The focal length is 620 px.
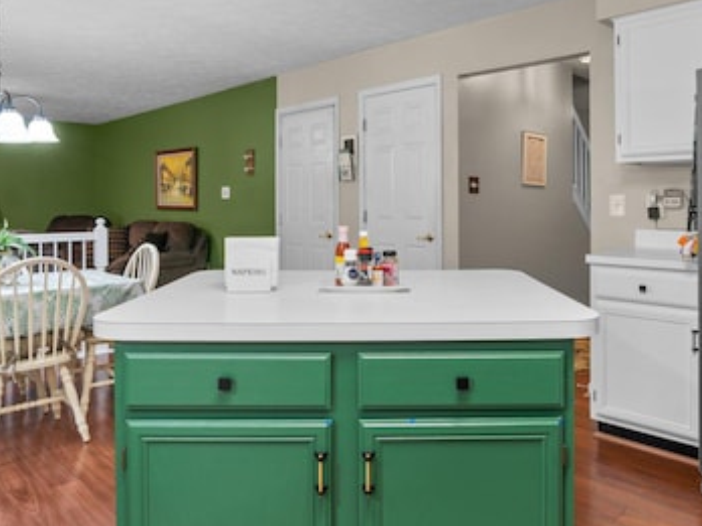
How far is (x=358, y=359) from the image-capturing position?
1.44m

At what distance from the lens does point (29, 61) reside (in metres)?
5.16

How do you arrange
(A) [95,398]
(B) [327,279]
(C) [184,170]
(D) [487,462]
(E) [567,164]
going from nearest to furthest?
(D) [487,462]
(B) [327,279]
(A) [95,398]
(E) [567,164]
(C) [184,170]

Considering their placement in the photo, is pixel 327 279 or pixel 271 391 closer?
pixel 271 391

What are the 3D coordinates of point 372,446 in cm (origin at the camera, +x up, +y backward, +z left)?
(-41, -144, -5)

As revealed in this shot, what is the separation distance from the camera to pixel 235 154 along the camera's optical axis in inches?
250

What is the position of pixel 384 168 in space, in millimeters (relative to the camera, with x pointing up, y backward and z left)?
(749, -4789, -266)

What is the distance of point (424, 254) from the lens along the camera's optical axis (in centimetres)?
455

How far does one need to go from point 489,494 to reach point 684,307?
161cm

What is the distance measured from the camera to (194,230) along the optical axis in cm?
690

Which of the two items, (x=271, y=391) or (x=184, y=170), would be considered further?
(x=184, y=170)

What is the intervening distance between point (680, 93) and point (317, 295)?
6.83 ft

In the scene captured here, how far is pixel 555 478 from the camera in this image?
1437 millimetres

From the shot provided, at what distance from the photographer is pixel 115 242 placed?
770cm

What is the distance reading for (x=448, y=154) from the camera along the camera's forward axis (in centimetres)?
435

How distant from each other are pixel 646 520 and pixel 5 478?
2.55 m

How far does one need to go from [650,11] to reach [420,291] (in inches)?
80.4

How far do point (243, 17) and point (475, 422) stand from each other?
3.34m

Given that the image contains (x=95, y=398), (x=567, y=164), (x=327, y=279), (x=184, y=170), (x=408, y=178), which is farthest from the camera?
(x=184, y=170)

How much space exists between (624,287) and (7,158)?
25.9 feet

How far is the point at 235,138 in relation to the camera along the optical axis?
20.7 feet

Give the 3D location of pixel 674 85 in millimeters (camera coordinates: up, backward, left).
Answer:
(833, -2768, -1522)
